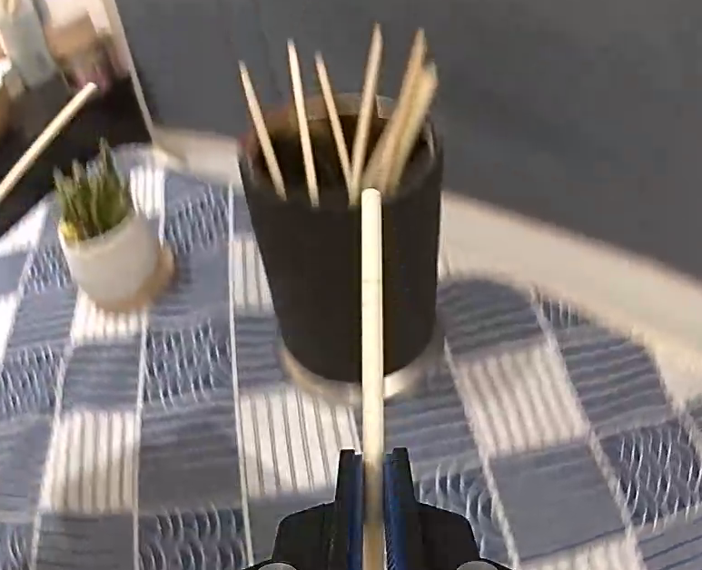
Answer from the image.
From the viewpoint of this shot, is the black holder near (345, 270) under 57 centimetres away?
Yes
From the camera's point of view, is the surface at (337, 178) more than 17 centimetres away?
Yes
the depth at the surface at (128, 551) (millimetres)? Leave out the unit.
292
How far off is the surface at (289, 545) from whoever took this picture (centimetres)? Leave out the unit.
8.4
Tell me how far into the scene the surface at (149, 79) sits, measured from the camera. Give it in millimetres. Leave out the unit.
599
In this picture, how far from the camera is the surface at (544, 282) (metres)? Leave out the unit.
0.422
